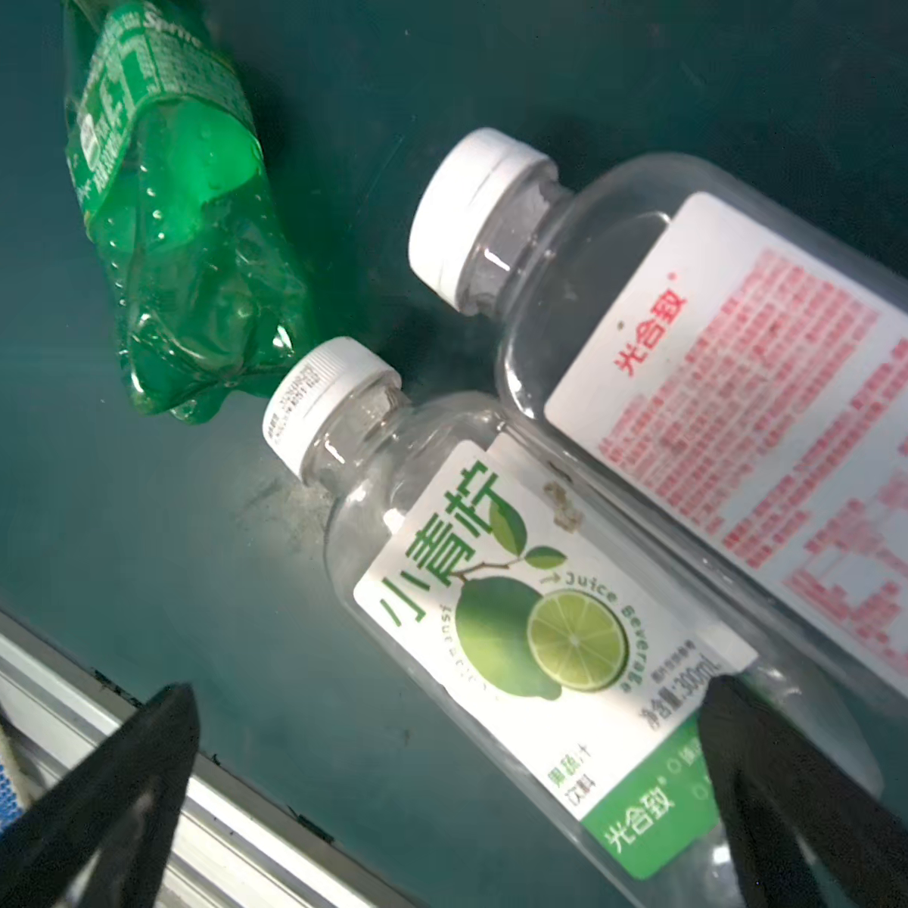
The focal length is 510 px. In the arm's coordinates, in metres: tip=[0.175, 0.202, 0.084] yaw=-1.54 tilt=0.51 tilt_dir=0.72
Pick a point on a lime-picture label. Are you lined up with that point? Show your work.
Lime-picture label: pixel (528, 629)
Where the gripper would land: (472, 629)
Offset right in the picture ≈ 0.013 m
Offset up in the picture ≈ 0.002 m
Picture right, in the arm's axes = (cos(yaw), sin(yaw)) = (cos(-1.54), sin(-1.54)) = (0.031, -1.000)
Picture up, in the arm's axes = (-sin(yaw), cos(yaw)) = (1.000, 0.031)
Move = offset right * picture right + offset up * picture up = 0.013 * (0.031, -1.000) + 0.002 * (1.000, 0.031) = (0.002, -0.013) m
Target = tip + move = (0.175, 0.202) + (0.002, -0.013) = (0.177, 0.189) m
Distance to move = sqrt(0.002^2 + (-0.013)^2) = 0.013 m
Lined up (within 0.02 m)? 0.013 < 0.02, so yes
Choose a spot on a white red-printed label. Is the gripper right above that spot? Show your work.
White red-printed label: pixel (764, 440)
Where the gripper would land: (472, 629)
Offset right in the picture ≈ 0.058 m
Offset up in the picture ≈ 0.046 m
Picture right, in the arm's axes = (cos(yaw), sin(yaw)) = (cos(-1.54), sin(-1.54)) = (0.031, -1.000)
Picture up, in the arm's axes = (-sin(yaw), cos(yaw)) = (1.000, 0.031)
Move = offset right * picture right + offset up * picture up = 0.058 * (0.031, -1.000) + 0.046 * (1.000, 0.031) = (0.048, -0.057) m
Target = tip + move = (0.175, 0.202) + (0.048, -0.057) = (0.223, 0.145) m
Distance to move = sqrt(0.048^2 + (-0.057)^2) = 0.075 m
Lined up (within 0.02 m)? 0.075 >= 0.02, so no
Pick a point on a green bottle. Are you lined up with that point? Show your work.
Green bottle: pixel (174, 235)
Where the gripper would land: (472, 629)
Offset right in the picture ≈ -0.080 m
Offset up in the picture ≈ 0.092 m
Picture right, in the arm's axes = (cos(yaw), sin(yaw)) = (cos(-1.54), sin(-1.54)) = (0.031, -1.000)
Picture up, in the arm's axes = (-sin(yaw), cos(yaw)) = (1.000, 0.031)
Move = offset right * picture right + offset up * picture up = -0.080 * (0.031, -1.000) + 0.092 * (1.000, 0.031) = (0.090, 0.083) m
Target = tip + move = (0.175, 0.202) + (0.090, 0.083) = (0.265, 0.285) m
Distance to move = sqrt(0.090^2 + 0.083^2) = 0.122 m
Lined up (within 0.02 m)? 0.122 >= 0.02, so no
